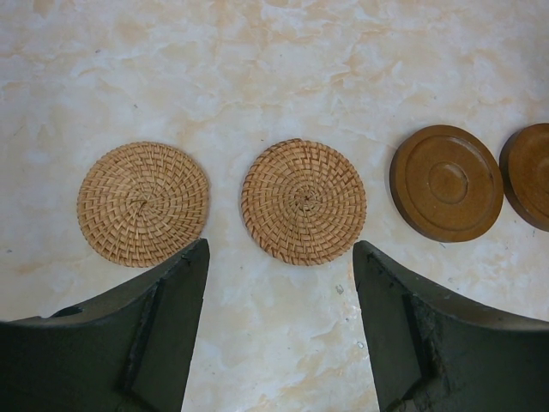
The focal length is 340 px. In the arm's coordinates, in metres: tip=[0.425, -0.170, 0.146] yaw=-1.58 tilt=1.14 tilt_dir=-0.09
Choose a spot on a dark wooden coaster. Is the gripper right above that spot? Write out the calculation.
Dark wooden coaster: at (525, 154)
Where the gripper would land: (258, 270)
Gap right in the picture ≈ 0.259 m
Gap up in the picture ≈ 0.112 m
Picture right, in the arm's axes = (cos(yaw), sin(yaw)) = (cos(-1.58), sin(-1.58)) = (-0.009, -1.000)
Picture up, in the arm's axes = (-sin(yaw), cos(yaw)) = (1.000, -0.009)
Move = gap right × picture right + gap up × picture up = 0.259 × (-0.009, -1.000) + 0.112 × (1.000, -0.009) = (0.110, -0.260) m
New position = tip + move = (0.425, -0.170) + (0.110, -0.260) = (0.535, -0.430) m
Length of the move = √(0.110² + (-0.260)²) = 0.282 m
Lined up (within 0.02 m)? 0.282 ≥ 0.02, so no
